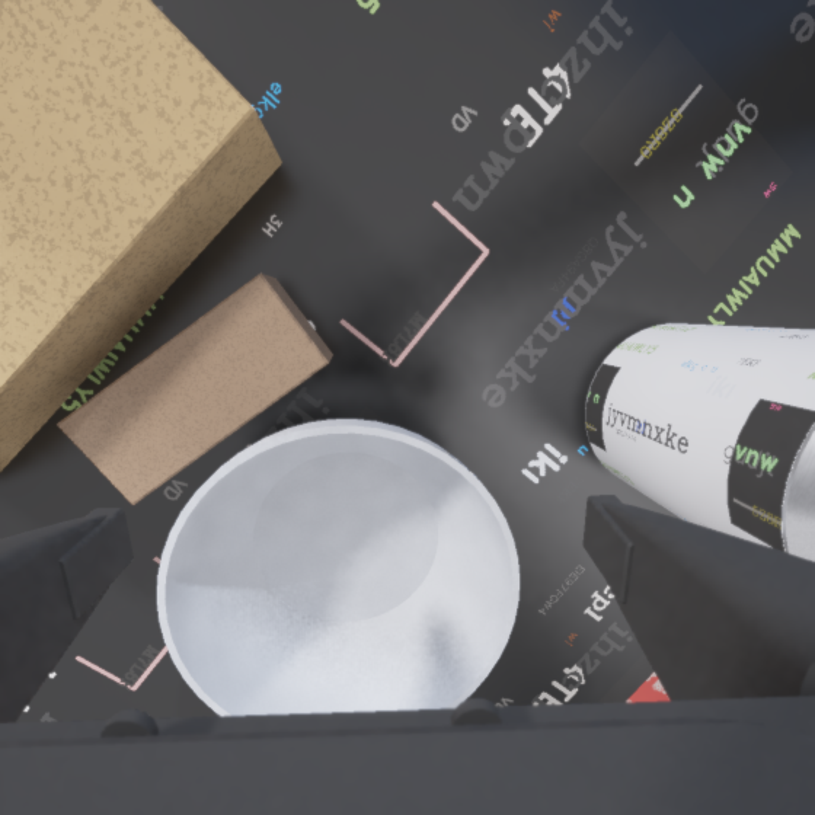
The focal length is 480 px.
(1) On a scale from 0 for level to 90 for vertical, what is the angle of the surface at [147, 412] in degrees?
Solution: 0
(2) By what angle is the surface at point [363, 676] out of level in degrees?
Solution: 62
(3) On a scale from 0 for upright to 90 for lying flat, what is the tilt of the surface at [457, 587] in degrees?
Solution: 36
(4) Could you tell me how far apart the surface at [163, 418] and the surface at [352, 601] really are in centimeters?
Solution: 11.4
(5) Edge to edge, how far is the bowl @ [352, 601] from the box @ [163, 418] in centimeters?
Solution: 0.8
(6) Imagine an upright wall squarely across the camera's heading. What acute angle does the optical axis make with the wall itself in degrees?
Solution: 13
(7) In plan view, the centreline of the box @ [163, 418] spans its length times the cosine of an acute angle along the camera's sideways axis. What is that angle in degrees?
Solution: 35
